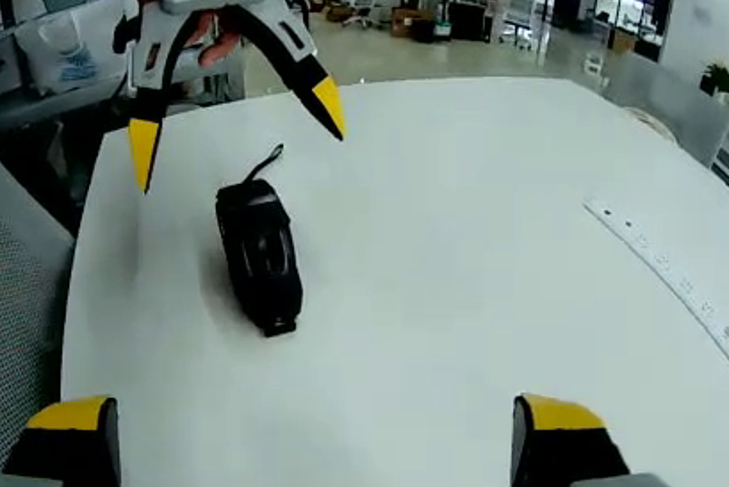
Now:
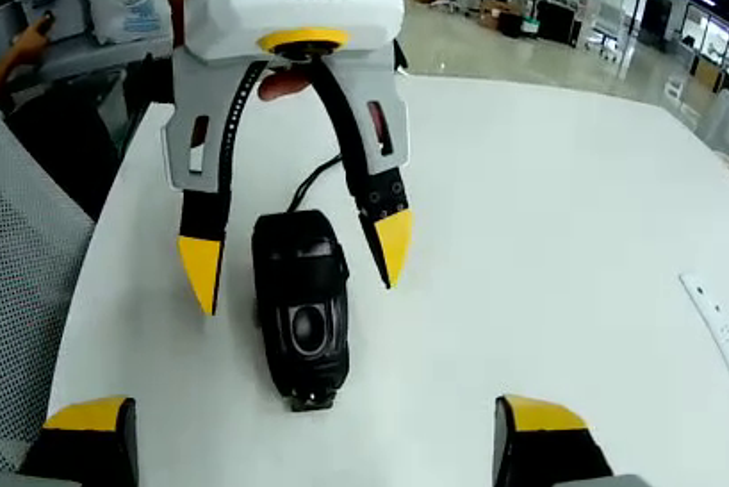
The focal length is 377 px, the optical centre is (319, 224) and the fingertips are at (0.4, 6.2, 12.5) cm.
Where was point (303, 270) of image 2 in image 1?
[255, 212]
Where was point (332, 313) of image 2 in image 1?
[282, 242]
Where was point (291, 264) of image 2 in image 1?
[244, 210]
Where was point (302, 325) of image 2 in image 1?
[261, 243]
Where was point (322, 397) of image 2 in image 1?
[288, 319]
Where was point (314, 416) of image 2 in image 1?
[283, 338]
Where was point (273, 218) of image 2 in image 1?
[230, 188]
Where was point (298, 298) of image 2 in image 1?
[254, 232]
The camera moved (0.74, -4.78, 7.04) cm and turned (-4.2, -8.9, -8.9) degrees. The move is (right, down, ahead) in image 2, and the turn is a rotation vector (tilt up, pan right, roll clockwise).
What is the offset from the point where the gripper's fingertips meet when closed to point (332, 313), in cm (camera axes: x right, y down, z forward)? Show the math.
Same point in image 1: (282, 242)
Lens distortion: small
With the camera's turn undone = (282, 242) rotated by (4.2, 8.9, 8.9) degrees = (340, 213)
Parallax in y = 213 - 313 = -100 px
Pixels from centre = 213 - 224 = -11 px
Depth = (focal length * move down - pixels from centre * move ahead) / parallax = (377 * (-4.78) - (-11) * 7.04) / (-100) = (-1802.06 - (-77.44)) / (-100) = -1724.62 / (-100) = 17.2 cm
Right of the camera = (x - centre x) * depth / focal length = (332 - 319) * 17.2 / 377 = 0.6 cm
Down from the camera = (y - centre y) * depth / focal length = (313 - 224) * 17.2 / 377 = 4.1 cm
From the fingertips = (right, down, depth) - fingertips = (0.6, 4.1, 17.2) - (0.4, 6.2, 12.5) = (0.2, -2.1, 4.7) cm
Between the fingers? no
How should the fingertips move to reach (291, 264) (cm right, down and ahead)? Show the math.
Same point in image 1: (244, 210)
Lens distortion: small
With the camera's turn undone = (244, 210) rotated by (4.2, 8.9, 8.9) degrees = (308, 176)
Parallax in y = 176 - 264 = -88 px
Pixels from centre = 176 - 224 = -48 px
Depth = (focal length * move down - pixels from centre * move ahead) / parallax = (377 * (-4.78) - (-48) * 7.04) / (-88) = (-1802.06 - (-337.92)) / (-88) = -1464.14 / (-88) = 16.6 cm
Right of the camera = (x - centre x) * depth / focal length = (291 - 319) * 16.6 / 377 = -1.2 cm
Down from the camera = (y - centre y) * depth / focal length = (264 - 224) * 16.6 / 377 = 1.8 cm
From the fingertips = (right, down, depth) - fingertips = (-1.2, 1.8, 16.6) - (0.4, 6.2, 12.5) = (-1.6, -4.4, 4.1) cm
Between the fingers? no
